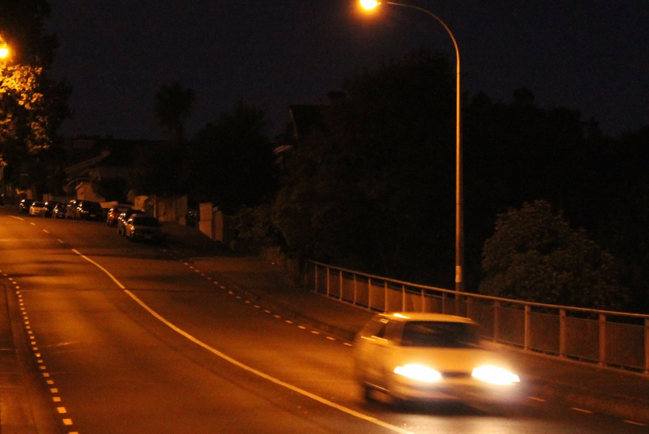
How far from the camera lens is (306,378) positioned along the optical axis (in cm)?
2198

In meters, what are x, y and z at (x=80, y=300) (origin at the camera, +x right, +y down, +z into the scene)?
(-8.44, 2.89, 39.67)

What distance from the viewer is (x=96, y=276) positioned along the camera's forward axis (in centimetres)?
4844

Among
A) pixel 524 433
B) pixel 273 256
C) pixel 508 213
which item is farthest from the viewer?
pixel 273 256

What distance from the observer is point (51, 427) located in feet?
51.1

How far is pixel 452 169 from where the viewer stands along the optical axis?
44.1 metres

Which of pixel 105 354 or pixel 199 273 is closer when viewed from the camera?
pixel 105 354

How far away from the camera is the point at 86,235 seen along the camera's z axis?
240 feet

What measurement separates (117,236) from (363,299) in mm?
36844

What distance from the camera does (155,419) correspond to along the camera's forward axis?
53.3 feet

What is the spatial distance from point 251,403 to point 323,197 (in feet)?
85.8

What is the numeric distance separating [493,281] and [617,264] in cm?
339

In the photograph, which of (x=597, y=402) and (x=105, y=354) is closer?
(x=597, y=402)

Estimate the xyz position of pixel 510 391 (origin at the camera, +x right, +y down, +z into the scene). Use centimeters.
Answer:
(281, 264, 1759)

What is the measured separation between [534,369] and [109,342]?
11117 millimetres

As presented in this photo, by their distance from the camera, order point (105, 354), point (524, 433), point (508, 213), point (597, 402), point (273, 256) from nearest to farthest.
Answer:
point (524, 433)
point (597, 402)
point (105, 354)
point (508, 213)
point (273, 256)

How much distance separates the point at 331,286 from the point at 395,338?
2431cm

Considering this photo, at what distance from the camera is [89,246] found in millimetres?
64863

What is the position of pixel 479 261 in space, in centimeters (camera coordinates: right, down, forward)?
(593, 170, 4441)

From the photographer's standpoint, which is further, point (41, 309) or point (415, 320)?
point (41, 309)

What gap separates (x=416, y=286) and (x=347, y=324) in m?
2.33

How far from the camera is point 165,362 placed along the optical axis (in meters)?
24.5

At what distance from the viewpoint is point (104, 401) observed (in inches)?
722
